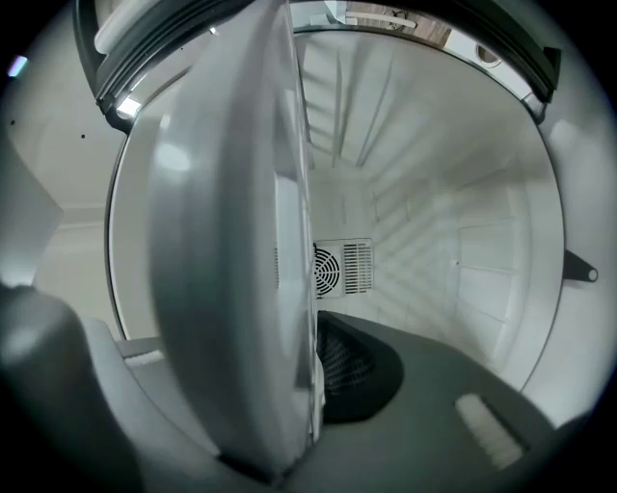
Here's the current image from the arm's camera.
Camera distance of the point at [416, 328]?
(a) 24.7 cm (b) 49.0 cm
a
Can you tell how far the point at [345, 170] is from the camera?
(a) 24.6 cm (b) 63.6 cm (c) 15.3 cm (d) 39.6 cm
a
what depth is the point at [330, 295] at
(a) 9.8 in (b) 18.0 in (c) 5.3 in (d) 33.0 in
a
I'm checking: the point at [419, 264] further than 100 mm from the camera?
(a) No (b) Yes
b
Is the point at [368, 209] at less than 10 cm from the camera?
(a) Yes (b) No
b
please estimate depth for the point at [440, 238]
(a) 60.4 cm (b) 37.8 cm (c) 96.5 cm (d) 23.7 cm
d
